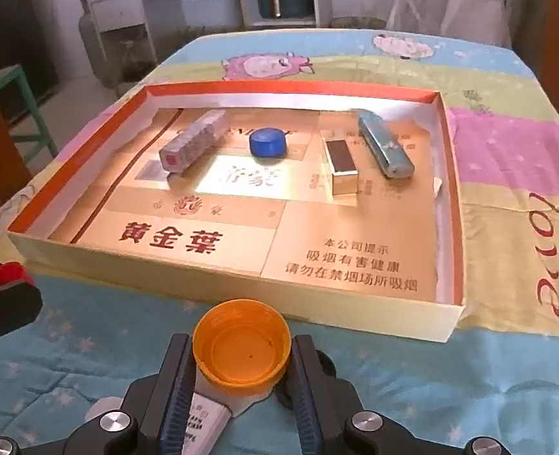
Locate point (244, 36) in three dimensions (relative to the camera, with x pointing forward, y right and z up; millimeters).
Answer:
(595, -52, 312)

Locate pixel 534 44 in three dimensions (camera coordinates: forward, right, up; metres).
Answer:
(1.150, 0.975, 0.688)

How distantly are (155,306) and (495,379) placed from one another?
19.3 centimetres

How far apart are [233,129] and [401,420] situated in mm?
284

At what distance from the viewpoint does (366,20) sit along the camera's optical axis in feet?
5.771

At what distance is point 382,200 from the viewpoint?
267 mm

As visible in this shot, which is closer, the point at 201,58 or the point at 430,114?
the point at 430,114

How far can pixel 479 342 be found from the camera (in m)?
0.185

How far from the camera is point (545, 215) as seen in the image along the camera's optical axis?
248 millimetres

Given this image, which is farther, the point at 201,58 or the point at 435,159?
the point at 201,58

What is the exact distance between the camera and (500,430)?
15.0 cm

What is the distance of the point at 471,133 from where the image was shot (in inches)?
12.96

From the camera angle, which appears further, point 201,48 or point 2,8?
point 2,8

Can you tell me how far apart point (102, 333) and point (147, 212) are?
0.104 meters

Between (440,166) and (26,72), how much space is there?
2851 millimetres

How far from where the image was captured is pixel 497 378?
0.555ft

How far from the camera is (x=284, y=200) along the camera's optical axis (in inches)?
10.86

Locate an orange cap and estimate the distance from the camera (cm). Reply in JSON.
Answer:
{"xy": [241, 340], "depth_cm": 12.1}
